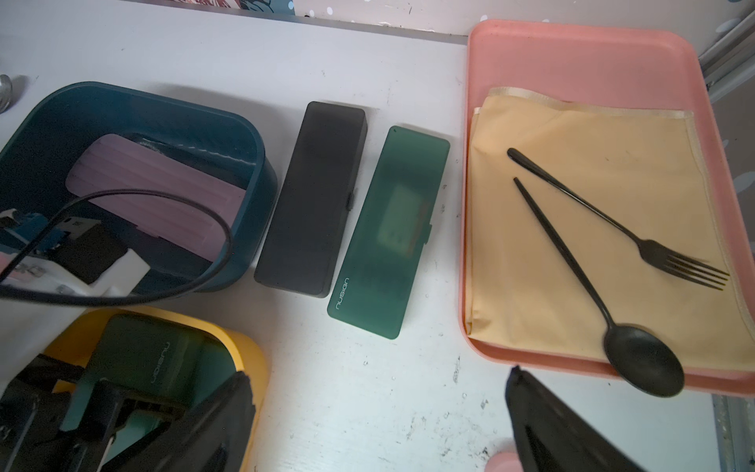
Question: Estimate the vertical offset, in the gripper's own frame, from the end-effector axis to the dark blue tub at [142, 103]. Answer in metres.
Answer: Up: 0.078 m.

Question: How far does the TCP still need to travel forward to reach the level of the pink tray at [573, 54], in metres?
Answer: 0.335 m.

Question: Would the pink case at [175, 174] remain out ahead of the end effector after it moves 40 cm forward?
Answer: No.

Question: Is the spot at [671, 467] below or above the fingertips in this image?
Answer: Below.

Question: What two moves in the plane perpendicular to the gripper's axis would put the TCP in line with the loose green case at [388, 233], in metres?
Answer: Right: 0.008 m and down: 0.027 m.

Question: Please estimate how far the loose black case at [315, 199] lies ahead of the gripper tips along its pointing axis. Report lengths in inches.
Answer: 7.5 in.

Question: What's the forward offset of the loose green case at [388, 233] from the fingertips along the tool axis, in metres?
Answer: 0.170 m.

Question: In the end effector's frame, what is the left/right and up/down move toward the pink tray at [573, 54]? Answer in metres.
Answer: Right: 0.244 m and up: 0.128 m.

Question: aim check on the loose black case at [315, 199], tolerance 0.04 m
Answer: No.

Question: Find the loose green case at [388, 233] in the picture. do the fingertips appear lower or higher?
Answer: Lower.

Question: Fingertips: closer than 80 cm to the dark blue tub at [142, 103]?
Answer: Yes.

